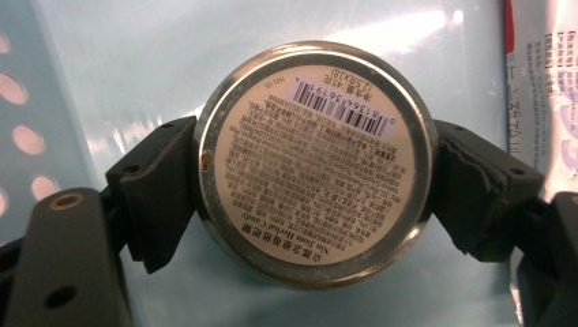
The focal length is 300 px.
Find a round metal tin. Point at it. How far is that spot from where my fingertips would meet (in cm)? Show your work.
Where the fingertips would meet: pixel (302, 150), depth ≈ 10.8 cm
Round metal tin: pixel (315, 138), depth ≈ 7.1 cm
Forward = object depth - fingertip depth = 7.1 - 10.8 = -3.7 cm
Right of the fingertips ≈ 0.2 cm
Down from the fingertips ≈ -0.1 cm
Total distance = sqrt(forward^2 + right^2 + down^2) = sqrt((-3.7)^2 + 0.2^2 + (-0.1)^2) = 3.7 cm
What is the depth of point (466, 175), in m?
0.069
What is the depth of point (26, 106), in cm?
8.6
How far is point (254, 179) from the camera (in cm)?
7.2
